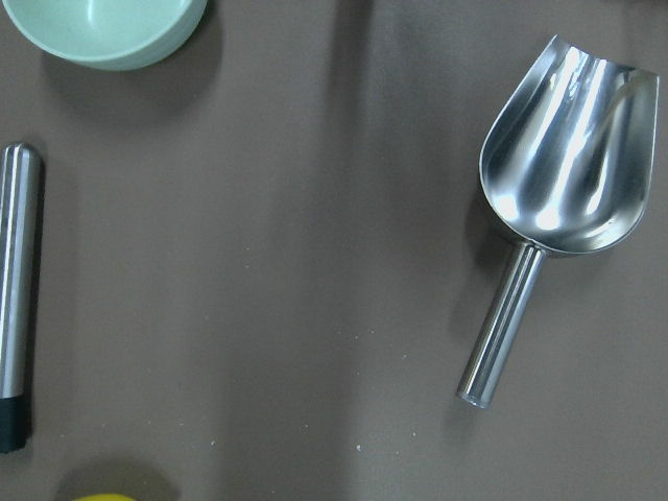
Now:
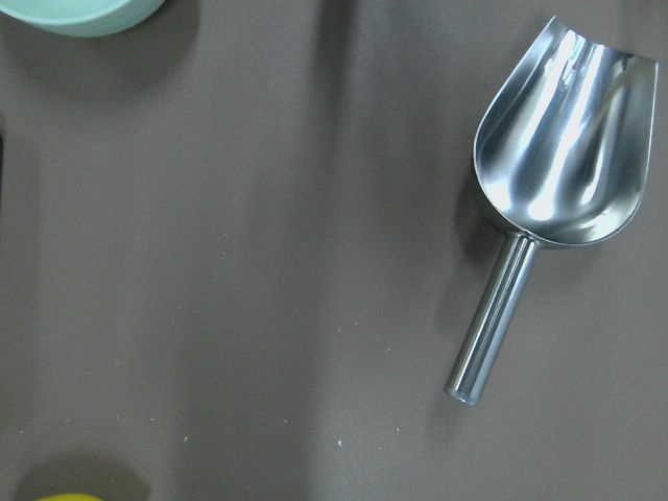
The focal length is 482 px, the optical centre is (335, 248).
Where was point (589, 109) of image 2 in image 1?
[592, 120]
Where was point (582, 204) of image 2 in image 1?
[588, 213]
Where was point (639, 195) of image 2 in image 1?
[643, 204]
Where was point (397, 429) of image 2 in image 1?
[413, 434]
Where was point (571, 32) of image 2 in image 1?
[574, 49]
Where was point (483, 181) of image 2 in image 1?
[490, 194]
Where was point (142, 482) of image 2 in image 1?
[172, 484]
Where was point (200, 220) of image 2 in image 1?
[225, 236]
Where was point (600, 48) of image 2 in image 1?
[603, 63]
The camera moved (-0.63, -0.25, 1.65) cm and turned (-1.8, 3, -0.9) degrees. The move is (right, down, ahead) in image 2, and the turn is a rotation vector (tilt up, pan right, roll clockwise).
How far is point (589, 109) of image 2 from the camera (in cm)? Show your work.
Match in image 1: (592, 120)
Lens distortion: small
Corrected for the turn = (592, 120) rotated by (1.8, -3, 0.9) degrees = (565, 111)
Parallax in x = 565 - 589 = -24 px
Pixels from centre = 565 - 335 = 230 px
Depth = (focal length * move right - pixels from centre * move ahead) / parallax = (482 * (-0.63) - 230 * 1.65) / (-24) = (-303.66 - 379.5) / (-24) = -683.16 / (-24) = 28.5 cm
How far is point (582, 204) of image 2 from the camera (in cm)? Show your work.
Match in image 1: (588, 213)
Lens distortion: small
Corrected for the turn = (588, 213) rotated by (1.8, -3, 0.9) degrees = (558, 203)
Parallax in x = 558 - 582 = -24 px
Pixels from centre = 558 - 335 = 223 px
Depth = (focal length * move right - pixels from centre * move ahead) / parallax = (482 * (-0.63) - 223 * 1.65) / (-24) = (-303.66 - 367.95) / (-24) = -671.61 / (-24) = 28.0 cm
